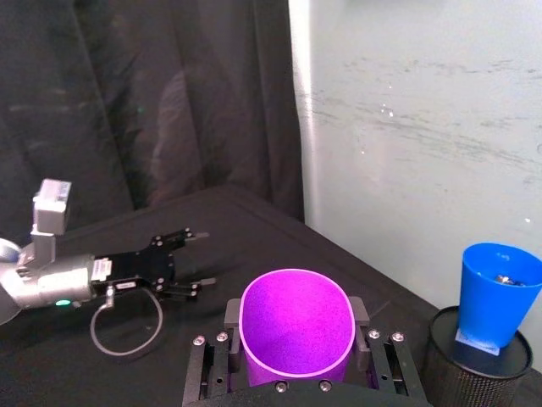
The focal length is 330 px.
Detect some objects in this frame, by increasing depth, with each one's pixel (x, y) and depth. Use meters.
- blue plastic cup: [500, 284], 0.264 m
- black mesh container: [455, 374], 0.296 m

